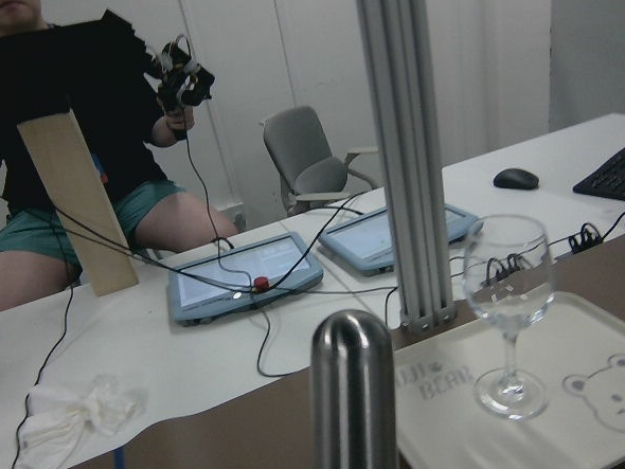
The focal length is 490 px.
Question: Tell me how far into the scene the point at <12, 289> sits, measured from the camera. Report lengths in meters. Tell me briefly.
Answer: In this image, the depth of the point at <12, 289> is roughly 1.084m.

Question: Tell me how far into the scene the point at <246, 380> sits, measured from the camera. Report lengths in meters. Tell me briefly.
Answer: In this image, the depth of the point at <246, 380> is roughly 0.671m.

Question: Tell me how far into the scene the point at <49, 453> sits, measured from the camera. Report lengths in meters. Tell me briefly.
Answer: In this image, the depth of the point at <49, 453> is roughly 0.603m.

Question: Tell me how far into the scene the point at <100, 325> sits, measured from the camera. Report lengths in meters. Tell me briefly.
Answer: In this image, the depth of the point at <100, 325> is roughly 0.874m.

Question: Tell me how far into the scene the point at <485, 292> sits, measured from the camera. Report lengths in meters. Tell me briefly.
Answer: In this image, the depth of the point at <485, 292> is roughly 0.436m.

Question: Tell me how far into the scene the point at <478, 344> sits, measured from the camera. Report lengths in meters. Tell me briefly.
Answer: In this image, the depth of the point at <478, 344> is roughly 0.571m.

